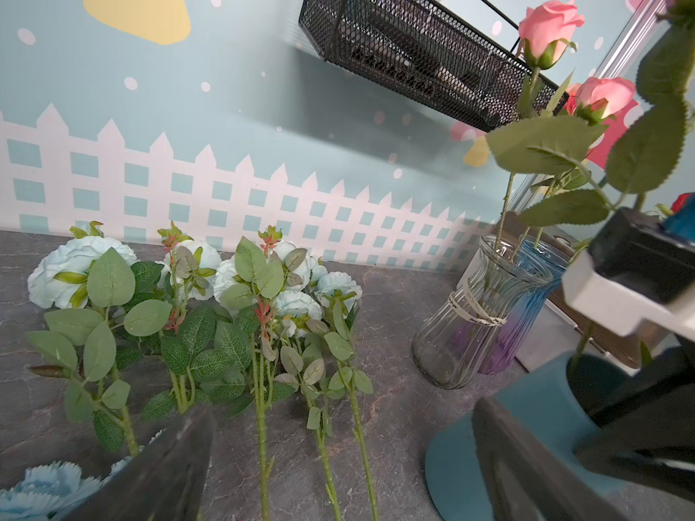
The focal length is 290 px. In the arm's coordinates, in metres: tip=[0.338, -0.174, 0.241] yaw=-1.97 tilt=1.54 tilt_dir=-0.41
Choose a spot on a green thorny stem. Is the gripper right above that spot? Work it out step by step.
Green thorny stem: pixel (258, 361)
Spot straight below the gripper: below the picture
Error right in the picture ≈ -0.033 m
Error up in the picture ≈ 0.162 m
Picture right, in the arm's axes = (cos(yaw), sin(yaw)) = (cos(-1.97), sin(-1.97)) = (-0.389, -0.921)
Picture up, in the arm's axes = (-sin(yaw), cos(yaw)) = (0.921, -0.389)
Move = error right × picture right + error up × picture up = -0.033 × (-0.389, -0.921) + 0.162 × (0.921, -0.389) = (0.162, -0.033) m
New position = tip + move = (0.338, -0.174) + (0.162, -0.033) = (0.500, -0.207) m
Distance to move = √(0.162² + (-0.033)²) = 0.165 m
Lined up (within 0.02 m)? 0.165 ≥ 0.02, so no
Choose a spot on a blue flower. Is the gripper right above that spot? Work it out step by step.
Blue flower: pixel (52, 489)
Spot straight below the gripper: below the picture
Error right in the picture ≈ -0.130 m
Error up in the picture ≈ 0.034 m
Picture right, in the arm's axes = (cos(yaw), sin(yaw)) = (cos(-1.97), sin(-1.97)) = (-0.389, -0.921)
Picture up, in the arm's axes = (-sin(yaw), cos(yaw)) = (0.921, -0.389)
Move = error right × picture right + error up × picture up = -0.130 × (-0.389, -0.921) + 0.034 × (0.921, -0.389) = (0.082, 0.107) m
New position = tip + move = (0.338, -0.174) + (0.082, 0.107) = (0.420, -0.067) m
Distance to move = √(0.082² + 0.107²) = 0.135 m
Lined up (within 0.02 m)? 0.135 ≥ 0.02, so no
